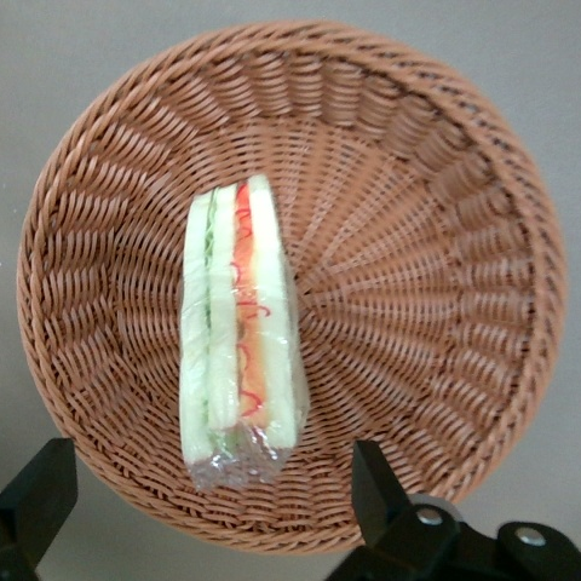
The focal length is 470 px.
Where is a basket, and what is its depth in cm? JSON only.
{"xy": [431, 242], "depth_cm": 27.8}
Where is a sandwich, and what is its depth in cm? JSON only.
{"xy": [237, 327], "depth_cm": 20.8}
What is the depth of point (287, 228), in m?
0.283
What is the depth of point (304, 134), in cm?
27.2
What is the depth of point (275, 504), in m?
0.297
